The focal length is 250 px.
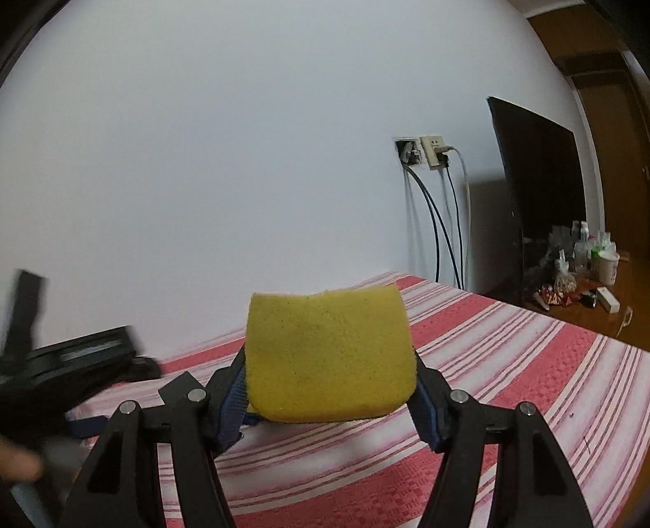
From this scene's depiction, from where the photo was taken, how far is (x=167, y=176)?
39.3 cm

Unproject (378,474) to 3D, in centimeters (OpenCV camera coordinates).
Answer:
(4.4, 17.2, 15.5)

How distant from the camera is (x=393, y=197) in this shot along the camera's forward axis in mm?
589

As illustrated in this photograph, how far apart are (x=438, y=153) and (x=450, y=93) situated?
27.7 centimetres

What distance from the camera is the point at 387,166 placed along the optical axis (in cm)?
57.2

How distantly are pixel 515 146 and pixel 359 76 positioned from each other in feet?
1.598

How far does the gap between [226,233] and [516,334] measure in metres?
0.501

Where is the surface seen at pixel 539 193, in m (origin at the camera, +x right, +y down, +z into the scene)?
(0.674, -0.237, 0.581)

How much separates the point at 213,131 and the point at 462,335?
0.538m

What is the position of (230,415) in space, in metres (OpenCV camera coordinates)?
(-0.032, 0.051, 0.072)

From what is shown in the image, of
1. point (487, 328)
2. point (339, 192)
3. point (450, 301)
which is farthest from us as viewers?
point (339, 192)

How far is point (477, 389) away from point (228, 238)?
454mm

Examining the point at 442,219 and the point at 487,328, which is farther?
the point at 442,219

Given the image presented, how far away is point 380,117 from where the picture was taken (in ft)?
1.801

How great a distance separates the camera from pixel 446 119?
2.100ft

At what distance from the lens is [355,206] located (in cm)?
55.1

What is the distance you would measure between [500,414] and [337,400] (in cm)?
5.9

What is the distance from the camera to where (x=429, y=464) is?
151 millimetres

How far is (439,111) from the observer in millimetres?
627

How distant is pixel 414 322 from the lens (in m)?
0.365

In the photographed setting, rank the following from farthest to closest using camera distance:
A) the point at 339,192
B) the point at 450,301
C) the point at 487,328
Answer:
the point at 339,192 → the point at 450,301 → the point at 487,328

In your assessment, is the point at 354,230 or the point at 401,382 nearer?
the point at 401,382
